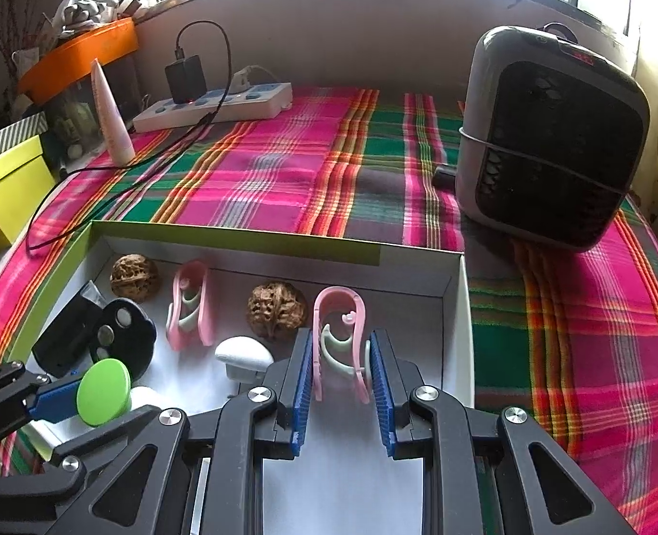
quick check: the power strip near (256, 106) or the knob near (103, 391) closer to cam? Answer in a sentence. Of the power strip near (256, 106) and the knob near (103, 391), the camera is closer to the knob.
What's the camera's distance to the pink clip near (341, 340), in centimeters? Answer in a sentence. Along the camera's viewing axis, the pink clip near (341, 340) is 12.1 centimeters out.
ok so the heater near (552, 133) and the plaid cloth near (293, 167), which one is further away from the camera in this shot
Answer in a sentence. In this photo, of the heater near (552, 133) and the plaid cloth near (293, 167), the more distant one is the plaid cloth.
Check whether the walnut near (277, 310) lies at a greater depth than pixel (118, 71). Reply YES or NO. NO
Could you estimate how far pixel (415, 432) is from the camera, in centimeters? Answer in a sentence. Looking through the camera, pixel (415, 432) is about 6.7 centimeters away.
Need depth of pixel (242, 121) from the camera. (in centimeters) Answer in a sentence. Measured from the camera, pixel (242, 121) is 31.4 centimeters away.
